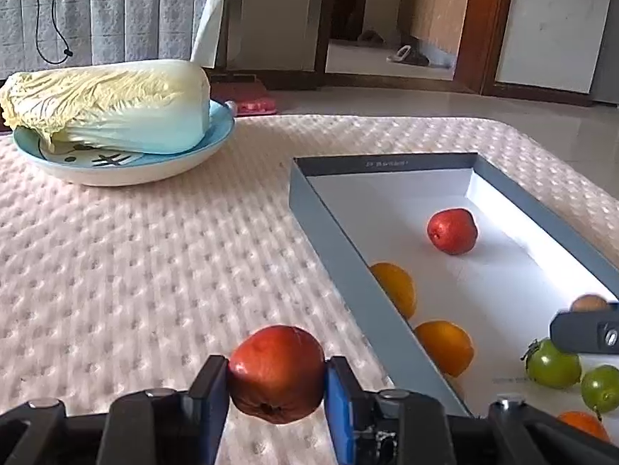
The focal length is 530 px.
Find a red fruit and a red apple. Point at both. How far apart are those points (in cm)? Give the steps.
Red fruit: at (452, 229), depth ≈ 35.5 cm
Red apple: at (276, 381), depth ≈ 13.8 cm
Offset in the image plane ≈ 13.1 cm
Depth offset = 35.5 − 13.8 = 21.7 cm
Straight-line distance = √(offset in the image plane² + depth offset²) = √(13.1² + 21.7²) = 25.3 cm
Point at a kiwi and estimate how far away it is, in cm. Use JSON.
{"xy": [589, 304], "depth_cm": 19.9}
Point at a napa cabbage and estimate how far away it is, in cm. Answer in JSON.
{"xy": [105, 113], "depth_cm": 42.2}
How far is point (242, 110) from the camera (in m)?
1.892
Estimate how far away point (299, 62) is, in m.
2.243
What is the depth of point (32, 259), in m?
0.331
